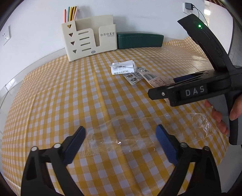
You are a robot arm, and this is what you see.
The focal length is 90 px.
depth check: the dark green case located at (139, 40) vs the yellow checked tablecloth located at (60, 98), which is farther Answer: The dark green case lies farther out.
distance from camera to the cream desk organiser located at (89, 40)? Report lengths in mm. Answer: I'd say 280 millimeters.
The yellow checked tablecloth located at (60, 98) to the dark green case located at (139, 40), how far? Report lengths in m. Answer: That's roughly 0.384 meters.
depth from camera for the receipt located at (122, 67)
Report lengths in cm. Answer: 20.5 centimeters.
